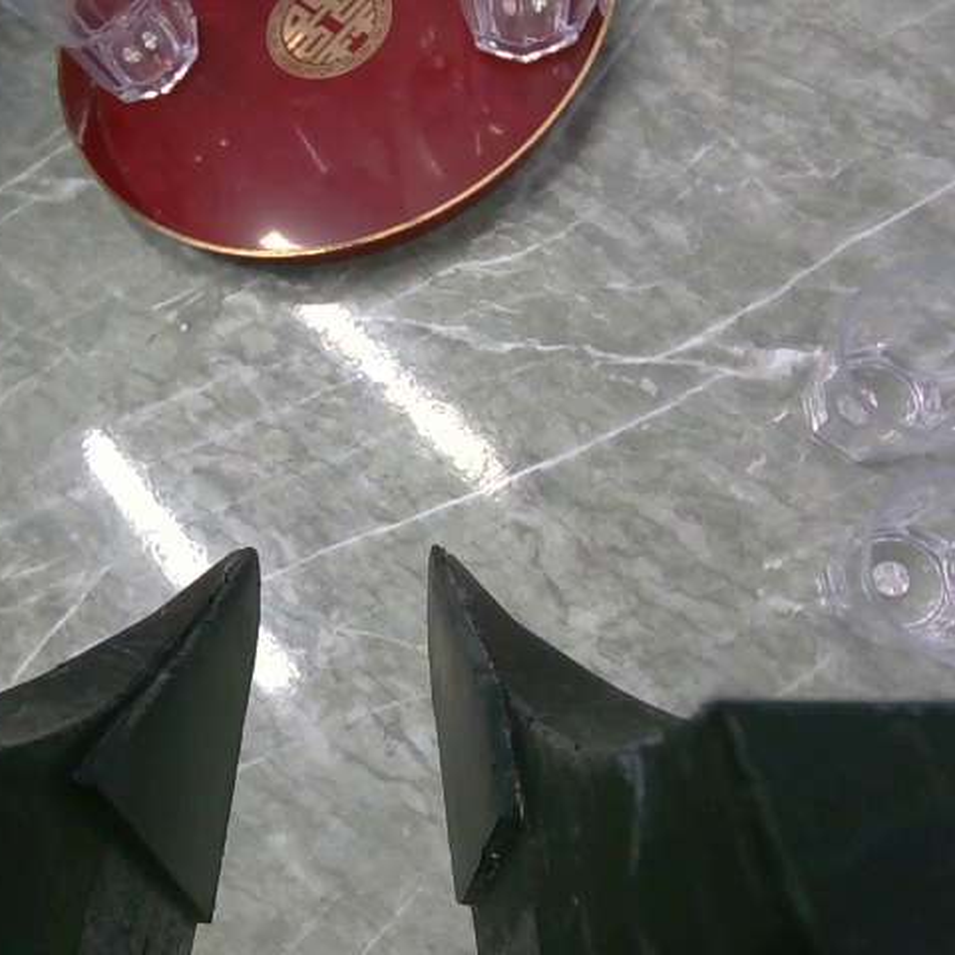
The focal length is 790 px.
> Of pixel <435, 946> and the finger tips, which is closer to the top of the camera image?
The finger tips
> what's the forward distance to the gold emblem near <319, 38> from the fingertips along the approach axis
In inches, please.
Around 15 in
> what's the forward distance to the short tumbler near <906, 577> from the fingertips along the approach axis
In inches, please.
Around 3 in
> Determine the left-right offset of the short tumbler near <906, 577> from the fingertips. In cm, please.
Right: 22 cm
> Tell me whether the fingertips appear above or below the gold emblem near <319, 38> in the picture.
Below
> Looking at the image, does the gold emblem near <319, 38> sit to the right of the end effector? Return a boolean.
False
